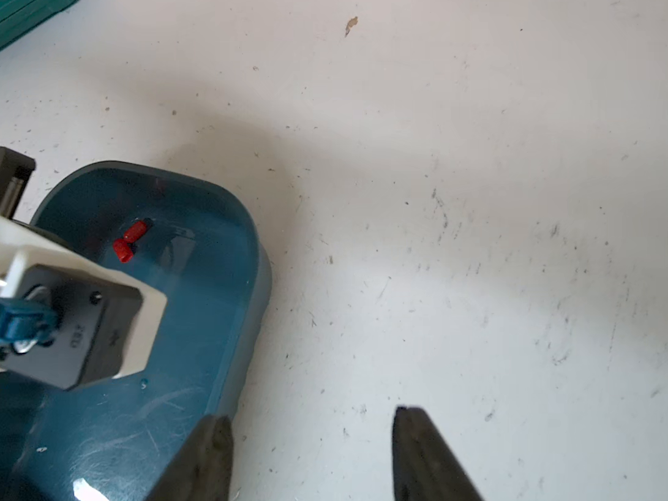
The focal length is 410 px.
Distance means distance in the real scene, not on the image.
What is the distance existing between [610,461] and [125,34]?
48.3 centimetres

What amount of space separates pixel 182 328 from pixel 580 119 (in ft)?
1.01

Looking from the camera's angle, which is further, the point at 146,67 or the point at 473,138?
the point at 146,67

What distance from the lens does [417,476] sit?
0.258ft

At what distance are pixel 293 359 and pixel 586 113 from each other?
0.835ft

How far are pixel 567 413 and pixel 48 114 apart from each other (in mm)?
465

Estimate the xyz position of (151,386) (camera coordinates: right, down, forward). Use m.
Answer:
(-0.126, 0.086, 0.282)

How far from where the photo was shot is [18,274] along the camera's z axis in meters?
0.14

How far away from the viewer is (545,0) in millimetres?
323

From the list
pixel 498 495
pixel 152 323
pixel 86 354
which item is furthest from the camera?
pixel 498 495

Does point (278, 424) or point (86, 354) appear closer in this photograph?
point (86, 354)

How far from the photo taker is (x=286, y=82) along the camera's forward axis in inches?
13.13

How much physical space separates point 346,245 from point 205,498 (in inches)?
8.74

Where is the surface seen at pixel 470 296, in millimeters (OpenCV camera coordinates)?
(85, 26, 273)

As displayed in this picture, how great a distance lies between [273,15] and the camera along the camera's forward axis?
1.166 ft

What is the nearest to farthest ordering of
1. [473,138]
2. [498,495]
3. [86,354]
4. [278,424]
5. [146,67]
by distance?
[86,354]
[498,495]
[278,424]
[473,138]
[146,67]

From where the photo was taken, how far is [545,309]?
0.27 metres

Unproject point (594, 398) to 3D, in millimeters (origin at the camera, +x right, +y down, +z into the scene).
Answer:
(143, 75, 252)

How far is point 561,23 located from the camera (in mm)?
316

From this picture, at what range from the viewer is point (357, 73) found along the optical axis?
1.073ft

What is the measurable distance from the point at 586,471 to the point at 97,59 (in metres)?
0.48

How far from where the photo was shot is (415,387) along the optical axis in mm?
264

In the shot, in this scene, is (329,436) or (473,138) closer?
(329,436)
